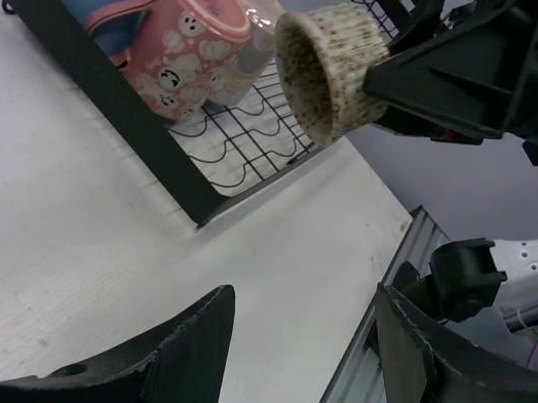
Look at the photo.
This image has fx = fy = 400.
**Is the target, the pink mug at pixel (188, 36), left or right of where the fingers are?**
Left, no doubt.

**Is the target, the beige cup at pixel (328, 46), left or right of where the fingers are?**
Right, no doubt.

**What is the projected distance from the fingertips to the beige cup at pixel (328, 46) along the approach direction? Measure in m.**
0.118 m more.

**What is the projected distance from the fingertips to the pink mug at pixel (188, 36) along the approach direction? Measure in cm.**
About 29.3 cm.

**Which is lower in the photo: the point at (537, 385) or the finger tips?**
The point at (537, 385) is lower in the photo.

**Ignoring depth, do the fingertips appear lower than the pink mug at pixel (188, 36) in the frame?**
Yes.

